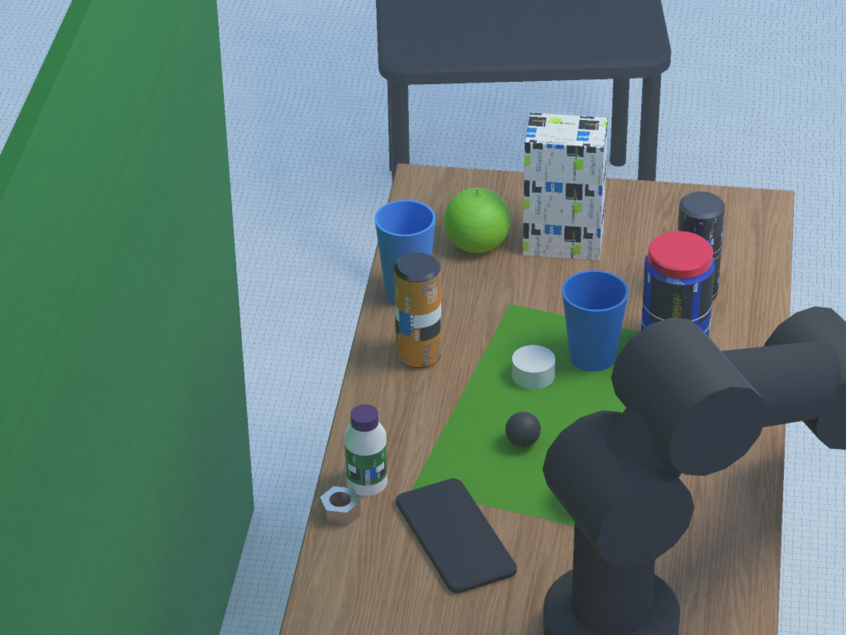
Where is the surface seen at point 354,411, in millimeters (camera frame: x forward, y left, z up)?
(2697, 73, -101)

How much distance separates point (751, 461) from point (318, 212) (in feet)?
5.205

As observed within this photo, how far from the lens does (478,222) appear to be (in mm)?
3026

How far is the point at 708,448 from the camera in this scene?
238.6 cm

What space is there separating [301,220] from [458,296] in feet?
4.042

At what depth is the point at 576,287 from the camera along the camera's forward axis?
2.887 m

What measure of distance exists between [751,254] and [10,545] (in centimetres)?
109.3

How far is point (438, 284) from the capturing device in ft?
9.325

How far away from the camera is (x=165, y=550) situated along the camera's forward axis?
3070 millimetres

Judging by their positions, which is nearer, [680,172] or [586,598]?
[586,598]

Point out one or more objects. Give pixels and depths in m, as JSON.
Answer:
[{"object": "cup", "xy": [402, 236], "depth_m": 2.915}, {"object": "phone", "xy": [456, 535], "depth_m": 2.676}]

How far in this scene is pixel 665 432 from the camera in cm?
236.3

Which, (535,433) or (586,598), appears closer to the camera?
(586,598)

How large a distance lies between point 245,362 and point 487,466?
3.947 ft

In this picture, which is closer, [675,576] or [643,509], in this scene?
[643,509]

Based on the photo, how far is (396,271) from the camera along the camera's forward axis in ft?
9.302

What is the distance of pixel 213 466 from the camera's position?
3.332 metres

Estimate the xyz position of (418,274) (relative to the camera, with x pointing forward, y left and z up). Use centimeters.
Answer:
(282.6, 0.5, 4.9)
